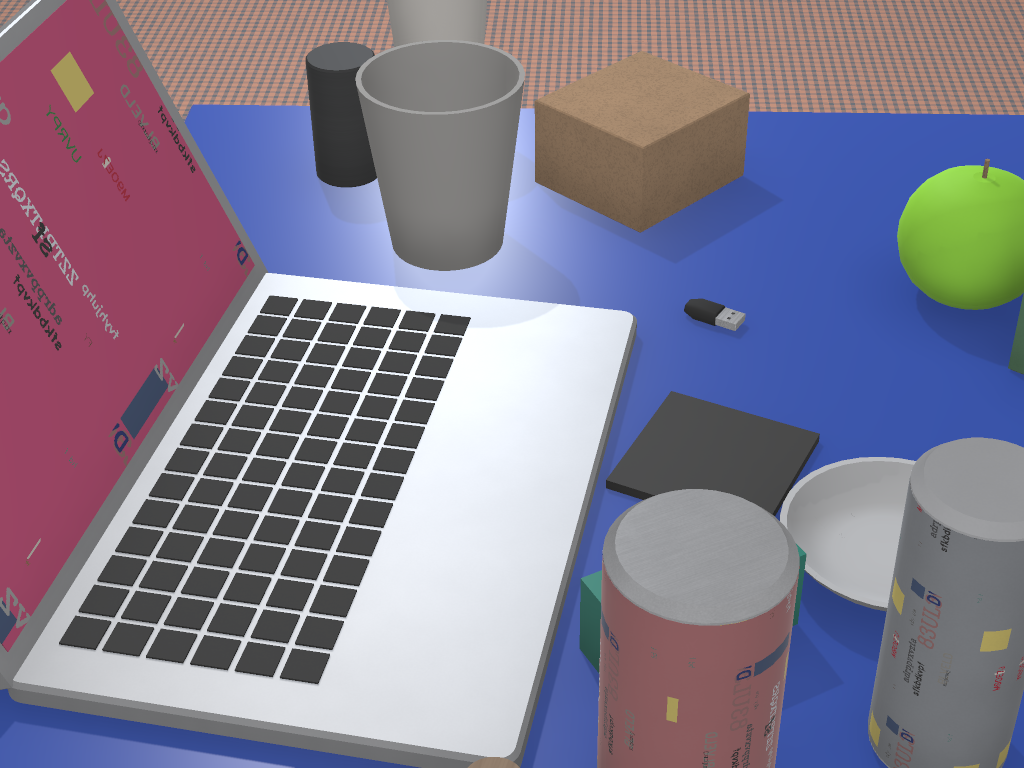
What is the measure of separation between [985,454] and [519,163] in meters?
0.502

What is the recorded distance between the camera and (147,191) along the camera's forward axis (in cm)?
80.0

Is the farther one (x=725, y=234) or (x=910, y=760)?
(x=725, y=234)

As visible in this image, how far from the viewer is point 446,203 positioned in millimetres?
876

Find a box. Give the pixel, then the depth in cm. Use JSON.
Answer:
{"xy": [640, 139], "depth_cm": 91.2}

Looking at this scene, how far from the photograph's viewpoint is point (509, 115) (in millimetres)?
860

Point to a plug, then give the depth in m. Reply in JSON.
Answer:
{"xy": [714, 314], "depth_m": 0.855}

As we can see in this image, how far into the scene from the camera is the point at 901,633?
0.578m

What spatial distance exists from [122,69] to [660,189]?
1.022 ft

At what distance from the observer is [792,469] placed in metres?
0.756

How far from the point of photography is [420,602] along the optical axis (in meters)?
0.679

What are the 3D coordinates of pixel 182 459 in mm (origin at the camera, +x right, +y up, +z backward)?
(-154, -35, -756)

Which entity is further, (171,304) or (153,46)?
(153,46)

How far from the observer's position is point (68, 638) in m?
0.663

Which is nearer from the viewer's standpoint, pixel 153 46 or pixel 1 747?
pixel 1 747

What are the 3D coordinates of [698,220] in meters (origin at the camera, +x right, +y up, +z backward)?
(0.110, 0.096, -0.949)

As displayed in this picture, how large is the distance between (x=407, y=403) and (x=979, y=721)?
321 millimetres

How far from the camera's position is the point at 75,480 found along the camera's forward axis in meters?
0.706

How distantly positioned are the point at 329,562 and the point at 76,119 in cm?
24.5
